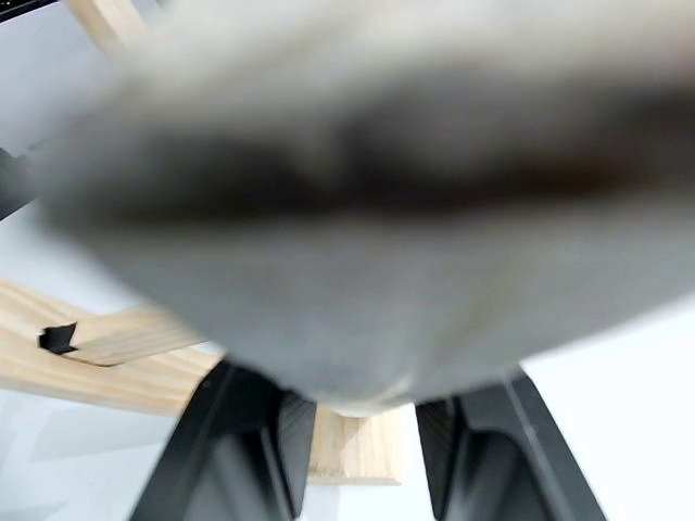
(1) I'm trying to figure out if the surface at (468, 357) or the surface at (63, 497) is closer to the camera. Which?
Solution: The surface at (468, 357)
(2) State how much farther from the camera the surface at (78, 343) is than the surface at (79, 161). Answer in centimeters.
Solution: Approximately 8.9 centimetres
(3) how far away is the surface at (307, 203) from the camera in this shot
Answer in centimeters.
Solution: Approximately 4.2 centimetres
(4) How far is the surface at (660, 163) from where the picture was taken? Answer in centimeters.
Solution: Approximately 3.8 centimetres
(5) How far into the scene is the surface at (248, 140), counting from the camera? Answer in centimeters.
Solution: Approximately 4.0 centimetres
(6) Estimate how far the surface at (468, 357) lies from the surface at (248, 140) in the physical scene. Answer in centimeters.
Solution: Approximately 4.7 centimetres
